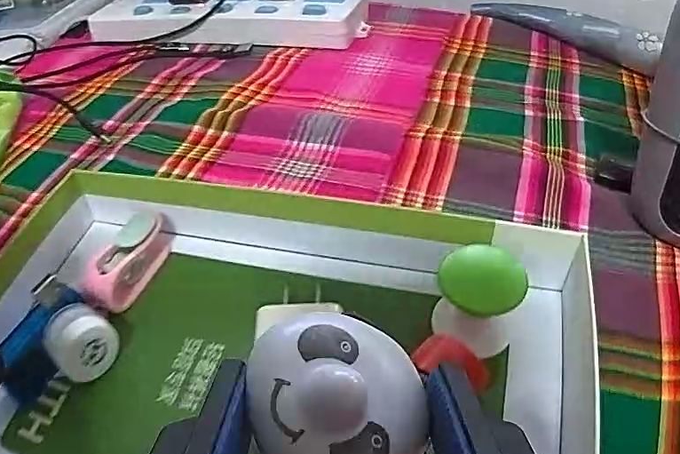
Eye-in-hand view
Is the green round lid too wide to fit between the fingers when they open to 7.6 cm?
[A] No [B] Yes
=> A
To put the green round lid where the grey panda-face egg toy is, should it go right or left in the photo?
[A] left [B] right
=> A
is the grey panda-face egg toy down or up from the green round lid in the frame
[A] up [B] down
=> B
Relative to the grey panda-face egg toy, is the green round lid closer to or farther from the camera?
[A] closer [B] farther
=> B
